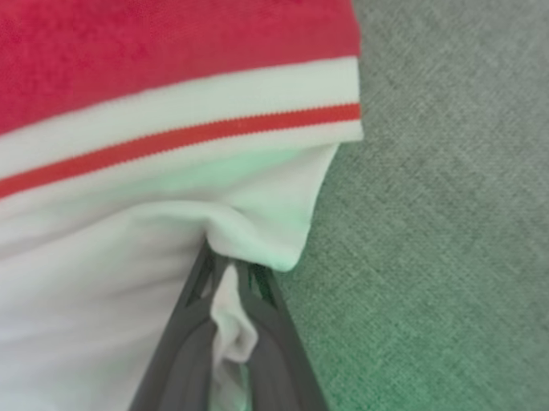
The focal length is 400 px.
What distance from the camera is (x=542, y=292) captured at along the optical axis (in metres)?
0.11

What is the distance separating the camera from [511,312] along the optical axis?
111 millimetres

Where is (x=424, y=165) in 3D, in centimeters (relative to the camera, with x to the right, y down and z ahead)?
(3.7, -1.0, 10.1)

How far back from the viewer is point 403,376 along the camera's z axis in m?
0.10

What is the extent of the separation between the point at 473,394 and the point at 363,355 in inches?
1.32

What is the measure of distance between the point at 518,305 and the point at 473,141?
4.5 centimetres

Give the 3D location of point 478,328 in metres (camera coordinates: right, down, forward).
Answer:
(0.051, 0.031, 0.108)

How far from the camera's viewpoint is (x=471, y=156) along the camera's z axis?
106 mm

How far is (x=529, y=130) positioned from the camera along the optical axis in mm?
111

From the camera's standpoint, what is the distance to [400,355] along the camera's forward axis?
0.10 meters

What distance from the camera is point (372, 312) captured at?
9.9 cm

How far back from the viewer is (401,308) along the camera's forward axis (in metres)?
0.10

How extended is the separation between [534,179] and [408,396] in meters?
0.07

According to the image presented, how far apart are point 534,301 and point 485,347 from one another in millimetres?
19

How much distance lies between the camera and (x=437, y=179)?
103 mm

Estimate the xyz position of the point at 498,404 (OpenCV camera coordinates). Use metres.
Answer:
(0.058, 0.052, 0.112)
